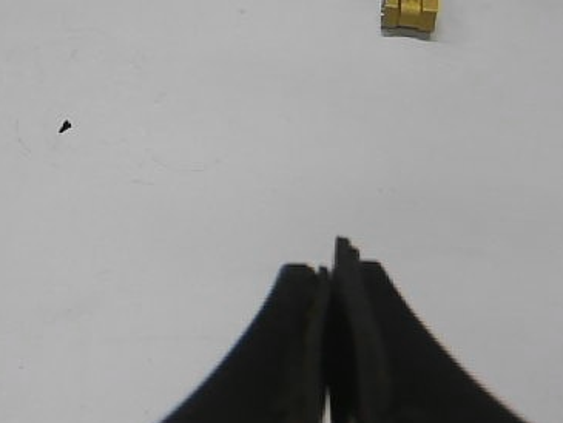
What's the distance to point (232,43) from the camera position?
46.0cm, roughly.

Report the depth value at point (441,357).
I'd estimate 9.0cm.

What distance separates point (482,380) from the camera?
Maybe 34.1cm.

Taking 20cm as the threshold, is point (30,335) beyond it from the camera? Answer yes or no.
Yes.

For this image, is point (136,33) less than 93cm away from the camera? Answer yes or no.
Yes.

